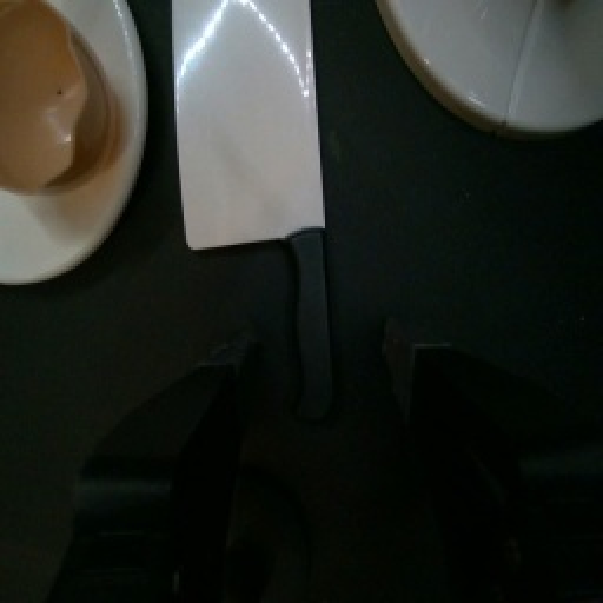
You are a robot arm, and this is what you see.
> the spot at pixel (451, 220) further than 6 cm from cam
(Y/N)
Y
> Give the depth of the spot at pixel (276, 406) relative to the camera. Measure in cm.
about 13.3 cm
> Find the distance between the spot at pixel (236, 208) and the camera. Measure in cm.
about 12.8 cm
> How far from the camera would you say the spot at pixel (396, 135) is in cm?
about 12.9 cm
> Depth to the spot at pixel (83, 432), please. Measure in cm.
about 13.4 cm
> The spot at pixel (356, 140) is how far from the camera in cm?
about 12.9 cm
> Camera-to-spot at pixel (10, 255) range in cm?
about 12.1 cm
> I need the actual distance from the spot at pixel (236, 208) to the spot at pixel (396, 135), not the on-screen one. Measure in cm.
about 5.9 cm
